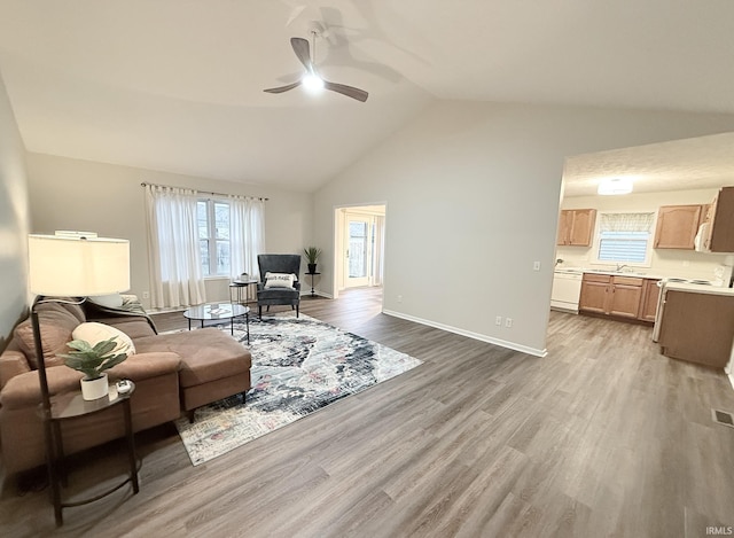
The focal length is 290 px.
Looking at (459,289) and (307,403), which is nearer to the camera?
(307,403)

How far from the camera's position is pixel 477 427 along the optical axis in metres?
2.30

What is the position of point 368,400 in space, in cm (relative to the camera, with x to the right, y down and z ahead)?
(2, 118, 261)

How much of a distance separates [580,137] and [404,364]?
3.21 meters

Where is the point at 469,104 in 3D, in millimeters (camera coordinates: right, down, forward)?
(1451, -2318, 4117)

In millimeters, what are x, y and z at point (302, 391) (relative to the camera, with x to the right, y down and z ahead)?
(-599, 1134, 2691)

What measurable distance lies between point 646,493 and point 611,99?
127 inches

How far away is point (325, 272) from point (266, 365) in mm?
3945

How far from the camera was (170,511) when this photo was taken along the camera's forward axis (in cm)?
153

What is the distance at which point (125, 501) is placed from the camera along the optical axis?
157cm

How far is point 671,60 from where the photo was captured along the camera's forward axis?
77.9 inches

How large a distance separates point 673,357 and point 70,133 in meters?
8.32

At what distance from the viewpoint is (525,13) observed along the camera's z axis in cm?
189

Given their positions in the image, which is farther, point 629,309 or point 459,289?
point 629,309

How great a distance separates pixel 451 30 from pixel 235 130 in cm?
319

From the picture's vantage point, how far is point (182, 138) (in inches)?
164

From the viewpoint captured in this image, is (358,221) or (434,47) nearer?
(434,47)

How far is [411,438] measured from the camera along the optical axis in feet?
7.06

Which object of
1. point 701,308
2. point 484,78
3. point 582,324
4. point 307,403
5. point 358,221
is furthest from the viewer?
point 358,221

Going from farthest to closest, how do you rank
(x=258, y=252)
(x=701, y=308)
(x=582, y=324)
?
(x=258, y=252), (x=582, y=324), (x=701, y=308)

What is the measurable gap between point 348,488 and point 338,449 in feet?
1.07

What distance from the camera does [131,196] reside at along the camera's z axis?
4.80 m

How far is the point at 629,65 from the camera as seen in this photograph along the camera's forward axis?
2.18 metres
